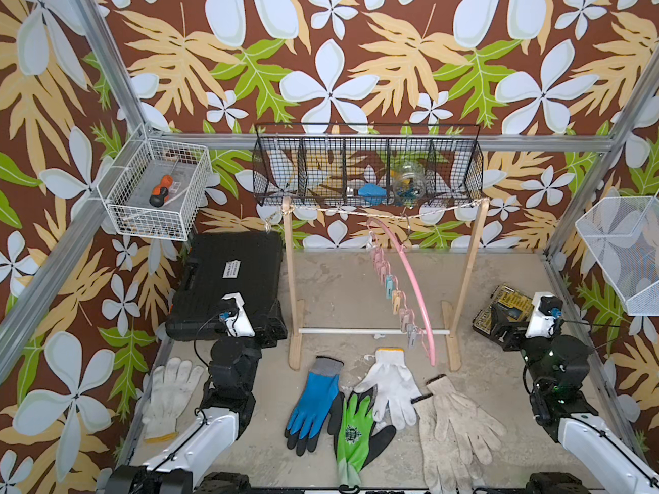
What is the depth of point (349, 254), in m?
1.230
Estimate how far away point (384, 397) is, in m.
0.902
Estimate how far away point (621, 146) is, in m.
0.950
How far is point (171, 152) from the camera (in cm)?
94.5
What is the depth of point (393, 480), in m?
0.802
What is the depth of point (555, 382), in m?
0.633
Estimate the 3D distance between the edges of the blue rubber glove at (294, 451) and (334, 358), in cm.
23.3
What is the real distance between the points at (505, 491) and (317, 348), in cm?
55.0
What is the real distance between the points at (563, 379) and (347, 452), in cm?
46.7
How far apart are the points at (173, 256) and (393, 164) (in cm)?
71.1
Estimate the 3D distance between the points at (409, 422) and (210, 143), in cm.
85.3
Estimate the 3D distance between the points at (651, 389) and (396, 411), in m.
0.582
